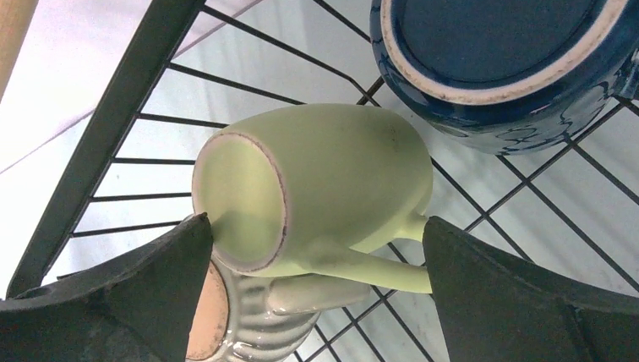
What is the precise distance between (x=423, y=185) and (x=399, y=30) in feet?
0.240

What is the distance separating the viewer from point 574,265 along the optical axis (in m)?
0.190

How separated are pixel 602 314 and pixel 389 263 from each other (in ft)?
0.278

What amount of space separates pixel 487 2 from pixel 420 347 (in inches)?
7.80

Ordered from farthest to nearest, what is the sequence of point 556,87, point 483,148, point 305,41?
point 305,41 > point 483,148 > point 556,87

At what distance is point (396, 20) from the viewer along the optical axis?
126 millimetres

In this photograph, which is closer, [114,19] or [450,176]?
[450,176]

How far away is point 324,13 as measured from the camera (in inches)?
10.60

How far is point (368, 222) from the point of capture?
14.6 centimetres

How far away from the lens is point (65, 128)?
46.7 cm

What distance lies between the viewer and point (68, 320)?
63 mm

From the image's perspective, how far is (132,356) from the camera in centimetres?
8.5

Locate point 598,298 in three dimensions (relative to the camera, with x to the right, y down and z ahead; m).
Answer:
(0.054, 0.023, 0.069)

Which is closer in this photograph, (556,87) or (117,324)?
(117,324)

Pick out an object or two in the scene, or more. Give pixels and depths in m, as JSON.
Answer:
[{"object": "ribbed beige cup", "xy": [242, 338], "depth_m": 0.177}, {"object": "dark blue cup", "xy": [510, 55], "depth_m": 0.107}, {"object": "yellow-green cup", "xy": [323, 183], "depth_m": 0.131}]

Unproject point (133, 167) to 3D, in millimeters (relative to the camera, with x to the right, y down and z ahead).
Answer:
(-201, -14, 391)

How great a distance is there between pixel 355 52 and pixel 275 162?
6.39 inches

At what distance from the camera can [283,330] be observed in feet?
0.598
